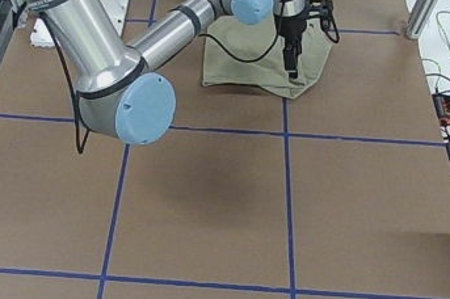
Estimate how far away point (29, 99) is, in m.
1.305
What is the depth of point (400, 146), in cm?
122.2
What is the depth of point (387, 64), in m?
1.391
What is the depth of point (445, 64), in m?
1.533
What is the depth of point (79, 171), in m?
1.173
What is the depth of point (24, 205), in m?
1.123
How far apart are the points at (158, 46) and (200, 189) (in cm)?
36.5
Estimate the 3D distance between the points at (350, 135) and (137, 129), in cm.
69.1
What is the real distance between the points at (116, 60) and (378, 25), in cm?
103.8
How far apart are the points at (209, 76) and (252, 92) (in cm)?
12.6
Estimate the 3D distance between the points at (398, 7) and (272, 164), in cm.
73.8
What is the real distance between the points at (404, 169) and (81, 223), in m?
0.781
